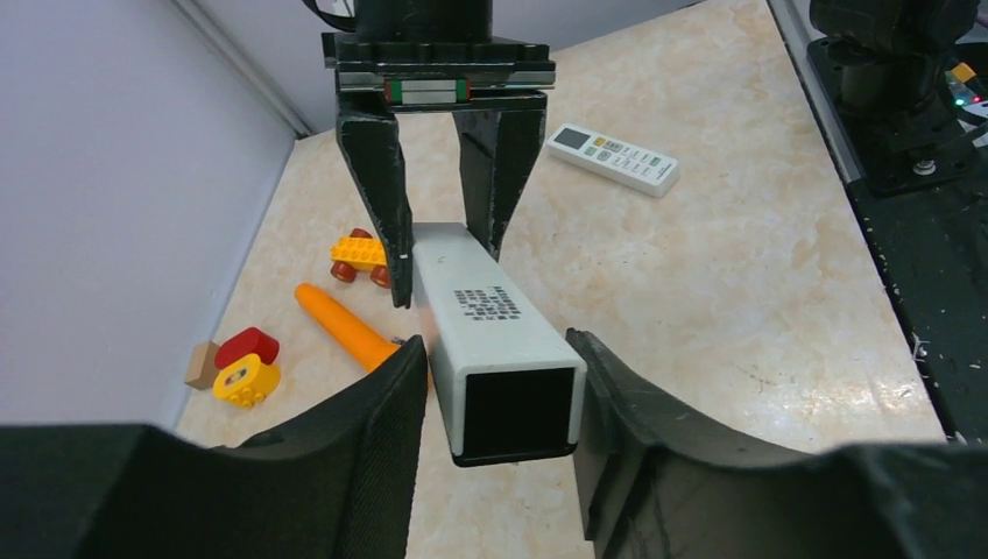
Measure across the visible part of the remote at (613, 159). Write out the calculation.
Physical size ≈ 4.0 cm
Edges: (607, 177), (620, 141)
Size in pixels = √((620 - 607)² + (177 - 141)²) = 38 px
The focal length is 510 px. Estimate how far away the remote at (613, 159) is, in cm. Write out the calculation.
Depth = focal length × physical size / size in pixels = 510 × 4.0 / 38 = 53.7 cm
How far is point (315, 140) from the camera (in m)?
0.82
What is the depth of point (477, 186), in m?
0.21
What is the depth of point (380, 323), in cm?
53.4
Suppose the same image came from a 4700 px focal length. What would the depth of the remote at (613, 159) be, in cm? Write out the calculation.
Depth = focal length × physical size / size in pixels = 4700 × 4.0 / 38 = 494.7 cm
